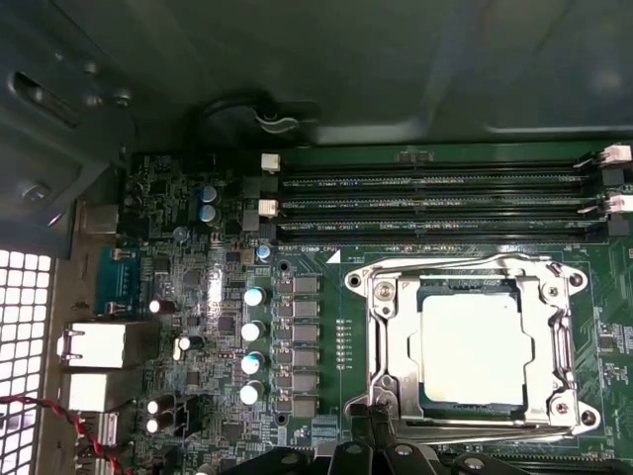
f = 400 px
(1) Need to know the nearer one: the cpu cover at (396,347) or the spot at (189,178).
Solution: The cpu cover at (396,347).
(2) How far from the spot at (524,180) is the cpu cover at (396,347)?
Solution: 9.3 cm.
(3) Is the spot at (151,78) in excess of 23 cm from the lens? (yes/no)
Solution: No.
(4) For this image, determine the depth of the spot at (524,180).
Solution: 17.3 cm.
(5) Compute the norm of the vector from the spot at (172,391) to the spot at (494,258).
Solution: 15.3 cm.
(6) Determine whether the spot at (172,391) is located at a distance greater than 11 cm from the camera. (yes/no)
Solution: Yes.
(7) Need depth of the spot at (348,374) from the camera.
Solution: 16.9 cm.
